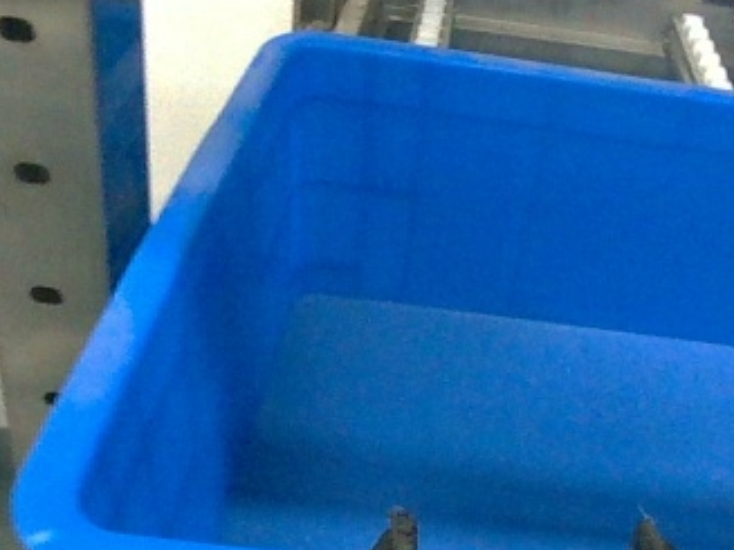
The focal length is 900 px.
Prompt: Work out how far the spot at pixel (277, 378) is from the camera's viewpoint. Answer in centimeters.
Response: Close to 48.1 centimeters.

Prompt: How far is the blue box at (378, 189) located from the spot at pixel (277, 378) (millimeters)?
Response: The distance is about 114 millimeters.

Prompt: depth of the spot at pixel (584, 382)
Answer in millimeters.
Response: 496 millimeters or so.

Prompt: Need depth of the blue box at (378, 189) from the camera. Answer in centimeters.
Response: Maybe 49.2 centimeters.

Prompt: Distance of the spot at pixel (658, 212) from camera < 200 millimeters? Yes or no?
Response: No

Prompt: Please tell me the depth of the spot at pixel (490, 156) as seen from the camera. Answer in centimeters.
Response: The depth is 47.5 centimeters.

